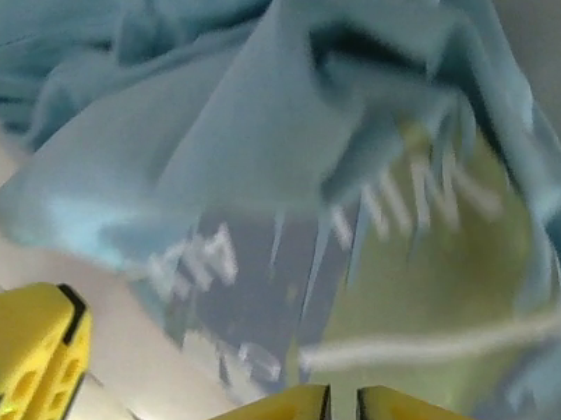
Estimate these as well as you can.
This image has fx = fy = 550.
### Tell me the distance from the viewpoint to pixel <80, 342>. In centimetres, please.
About 21.1 centimetres.

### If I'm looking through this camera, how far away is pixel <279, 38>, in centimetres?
About 8.9 centimetres.

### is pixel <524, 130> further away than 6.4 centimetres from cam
Yes.

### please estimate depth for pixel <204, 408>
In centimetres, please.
About 46.2 centimetres.

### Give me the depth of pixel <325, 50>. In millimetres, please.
About 92 millimetres.

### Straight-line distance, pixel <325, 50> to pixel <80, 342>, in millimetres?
About 163 millimetres.

